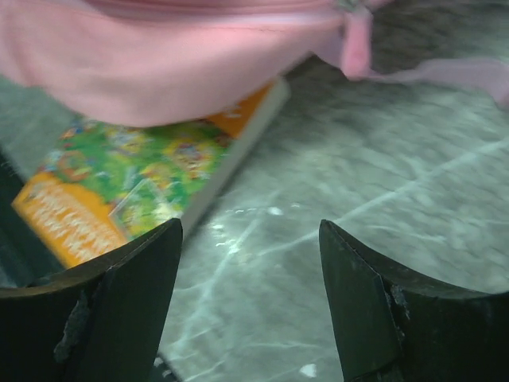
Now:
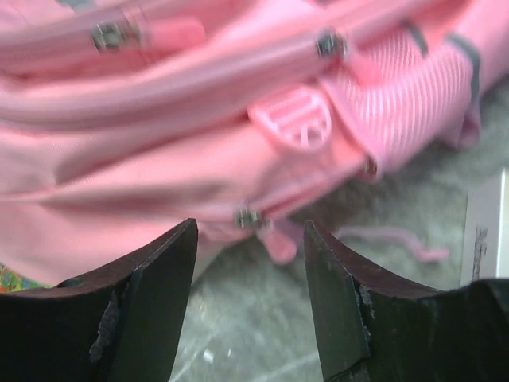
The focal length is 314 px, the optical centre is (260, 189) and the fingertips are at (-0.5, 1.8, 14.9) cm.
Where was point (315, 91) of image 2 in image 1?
out of view
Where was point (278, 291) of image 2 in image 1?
[341, 143]
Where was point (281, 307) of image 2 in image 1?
[344, 158]
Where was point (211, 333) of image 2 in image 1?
[275, 190]
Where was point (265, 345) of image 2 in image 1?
[331, 194]
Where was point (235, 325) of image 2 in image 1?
[298, 180]
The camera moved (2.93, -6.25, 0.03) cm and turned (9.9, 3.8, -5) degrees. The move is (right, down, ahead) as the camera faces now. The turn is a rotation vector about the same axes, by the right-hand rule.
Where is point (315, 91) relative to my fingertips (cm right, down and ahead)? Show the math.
Same point in image 1: out of view, so can't triangulate
Estimated depth ≈ 16.3 cm
Right of the camera = (x - centre x) · depth / focal length = (315 - 260) · 16.3 / 314 = 2.9 cm
Down from the camera = (y - centre y) · depth / focal length = (91 - 189) · 16.3 / 314 = -5.1 cm
From the fingertips = (right, down, depth) - fingertips = (2.9, -5.1, 16.3) - (-0.5, 1.8, 14.9) = (3.4, -6.9, 1.4) cm
Between the fingers? no
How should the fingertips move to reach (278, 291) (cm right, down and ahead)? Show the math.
Same point in image 1: (341, 143)
Lens distortion: small
With the camera's turn undone = (341, 143) rotated by (-9.9, -3.8, 5) degrees = (320, 204)
Parallax in y = 204 - 291 = -87 px
Pixels from centre = 204 - 189 = 15 px
Depth = (focal length · move down - pixels from centre · move ahead) / parallax = (314 · (-6.25) - 15 · 0.03) / (-87) = (-1962.5 - 0.45) / (-87) = -1962.95 / (-87) = 22.6 cm
Right of the camera = (x - centre x) · depth / focal length = (278 - 260) · 22.6 / 314 = 1.3 cm
Down from the camera = (y - centre y) · depth / focal length = (291 - 189) · 22.6 / 314 = 7.3 cm
From the fingertips = (right, down, depth) - fingertips = (1.3, 7.3, 22.6) - (-0.5, 1.8, 14.9) = (1.8, 5.5, 7.7) cm
Between the fingers? no
